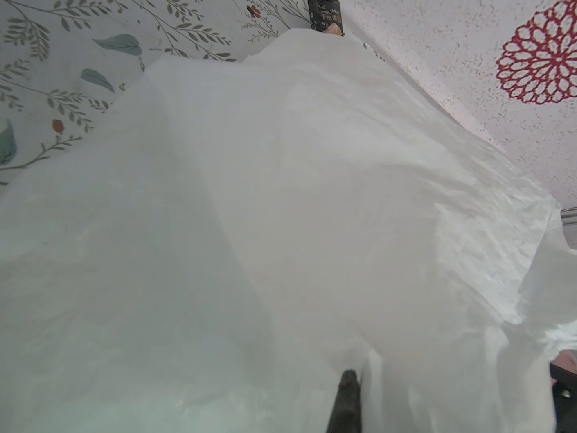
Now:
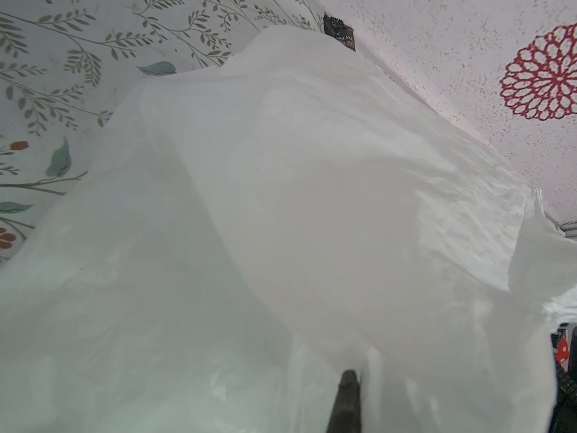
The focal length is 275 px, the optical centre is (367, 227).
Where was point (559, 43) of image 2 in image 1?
[559, 20]
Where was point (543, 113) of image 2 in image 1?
[540, 97]
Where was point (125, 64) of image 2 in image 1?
[78, 37]
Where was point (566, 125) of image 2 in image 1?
[564, 110]
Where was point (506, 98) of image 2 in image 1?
[502, 81]
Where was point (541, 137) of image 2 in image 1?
[538, 121]
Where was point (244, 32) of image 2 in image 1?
[219, 4]
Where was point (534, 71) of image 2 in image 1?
[532, 51]
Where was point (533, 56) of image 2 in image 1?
[531, 35]
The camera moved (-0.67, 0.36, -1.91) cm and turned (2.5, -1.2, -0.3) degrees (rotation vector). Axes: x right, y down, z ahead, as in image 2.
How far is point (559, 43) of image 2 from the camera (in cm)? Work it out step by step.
In image 1: (559, 20)
Lens distortion: small, but non-square pixels can throw off triangulation
Estimated depth ≈ 40.8 cm
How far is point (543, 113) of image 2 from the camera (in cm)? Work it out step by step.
In image 1: (540, 97)
Lens distortion: small, but non-square pixels can throw off triangulation
Estimated depth ≈ 51.0 cm
